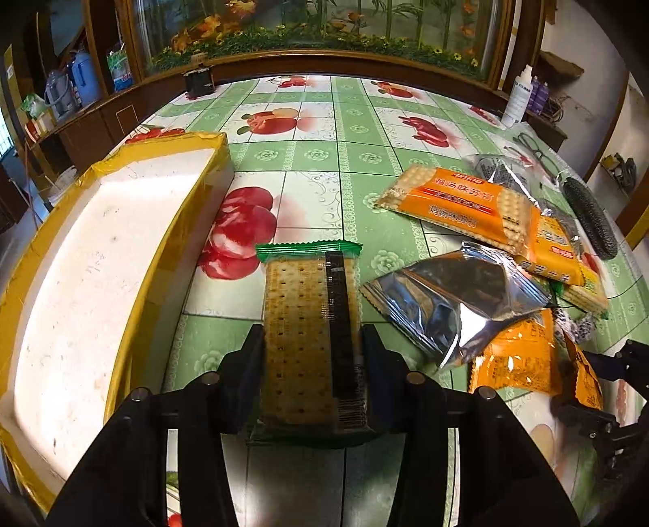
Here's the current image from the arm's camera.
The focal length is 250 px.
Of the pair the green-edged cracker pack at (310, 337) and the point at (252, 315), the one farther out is the point at (252, 315).
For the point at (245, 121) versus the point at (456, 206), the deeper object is the point at (245, 121).
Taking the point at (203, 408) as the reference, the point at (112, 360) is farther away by 48 mm.
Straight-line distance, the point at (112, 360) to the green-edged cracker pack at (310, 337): 127 mm.
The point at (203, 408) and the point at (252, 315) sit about 74 mm from each other.
